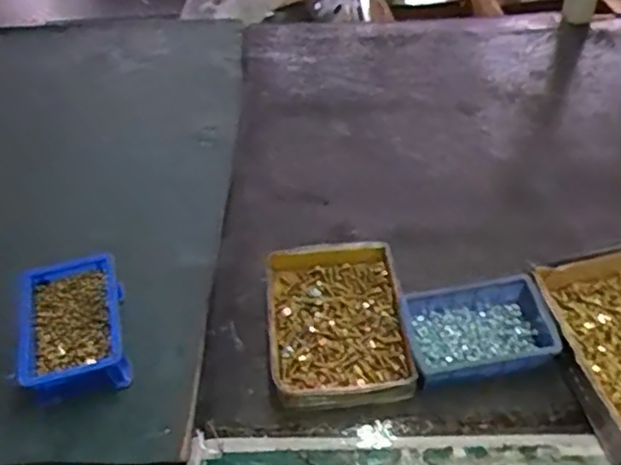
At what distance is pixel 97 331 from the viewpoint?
0.661m

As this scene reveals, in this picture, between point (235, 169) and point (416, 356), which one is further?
point (235, 169)

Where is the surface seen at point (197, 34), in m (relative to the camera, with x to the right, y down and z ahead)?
(-0.198, -0.349, 1.124)

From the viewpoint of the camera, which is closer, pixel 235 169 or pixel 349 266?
pixel 349 266

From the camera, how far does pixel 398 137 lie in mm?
899

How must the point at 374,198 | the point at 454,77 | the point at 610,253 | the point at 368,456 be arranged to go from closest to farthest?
the point at 368,456, the point at 610,253, the point at 374,198, the point at 454,77

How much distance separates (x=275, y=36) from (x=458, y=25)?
12.83 inches

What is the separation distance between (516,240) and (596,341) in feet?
0.473

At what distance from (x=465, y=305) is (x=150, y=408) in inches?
13.52

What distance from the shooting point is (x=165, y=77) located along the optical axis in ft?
3.284

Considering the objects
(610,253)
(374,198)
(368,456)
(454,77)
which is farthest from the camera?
(454,77)

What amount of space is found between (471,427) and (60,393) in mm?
411

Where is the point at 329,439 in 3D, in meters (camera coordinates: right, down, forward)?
(0.019, 0.202, 0.618)

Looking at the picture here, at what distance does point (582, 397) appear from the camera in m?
0.600

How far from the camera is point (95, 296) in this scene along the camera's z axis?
683 mm

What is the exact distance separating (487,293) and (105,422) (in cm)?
41.3

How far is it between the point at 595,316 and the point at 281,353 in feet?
1.102

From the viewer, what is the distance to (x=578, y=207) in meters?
0.735

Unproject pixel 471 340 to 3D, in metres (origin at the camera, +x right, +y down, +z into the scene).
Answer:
(0.167, 0.112, 0.656)

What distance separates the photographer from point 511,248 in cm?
73.7

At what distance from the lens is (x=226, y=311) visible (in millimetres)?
710

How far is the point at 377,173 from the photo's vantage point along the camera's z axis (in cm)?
84.7
